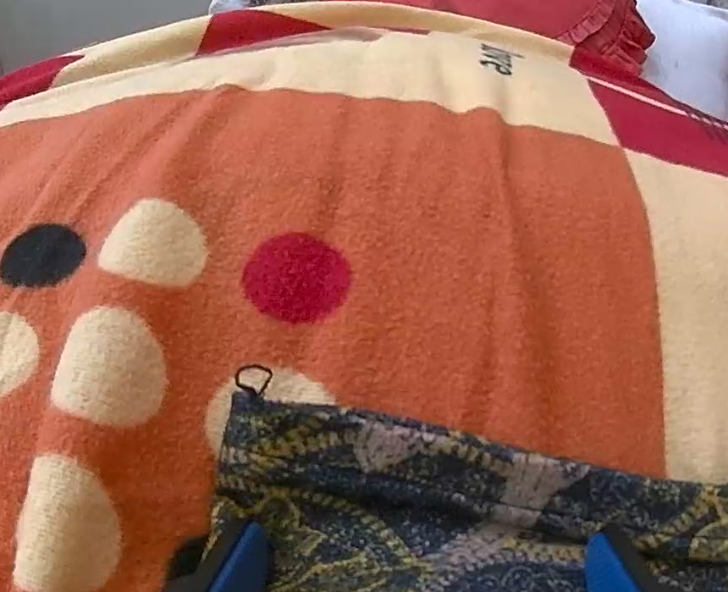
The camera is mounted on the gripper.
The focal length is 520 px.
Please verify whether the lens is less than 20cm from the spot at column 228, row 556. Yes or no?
Yes.
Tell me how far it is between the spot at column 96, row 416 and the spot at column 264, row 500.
Roughly 4.3cm.
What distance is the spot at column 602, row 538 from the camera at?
Looks like 8.8cm.
